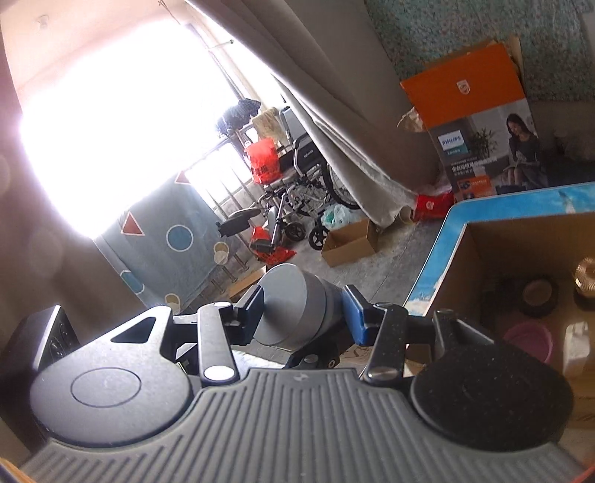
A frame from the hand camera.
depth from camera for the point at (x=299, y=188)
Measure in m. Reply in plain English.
1.9 meters, roughly.

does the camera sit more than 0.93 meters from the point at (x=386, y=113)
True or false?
True

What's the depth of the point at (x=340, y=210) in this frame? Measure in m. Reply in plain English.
The point at (x=340, y=210) sits about 1.7 meters away.

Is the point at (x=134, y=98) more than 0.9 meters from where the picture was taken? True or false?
True

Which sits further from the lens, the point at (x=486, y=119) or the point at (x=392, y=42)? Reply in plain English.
The point at (x=392, y=42) is farther.

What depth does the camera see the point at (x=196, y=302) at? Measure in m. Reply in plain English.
Somewhere near 2.2 meters.

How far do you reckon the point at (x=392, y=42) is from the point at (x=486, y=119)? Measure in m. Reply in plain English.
That's roughly 1.0 meters.

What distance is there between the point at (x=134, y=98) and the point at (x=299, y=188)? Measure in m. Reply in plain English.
1.6 meters

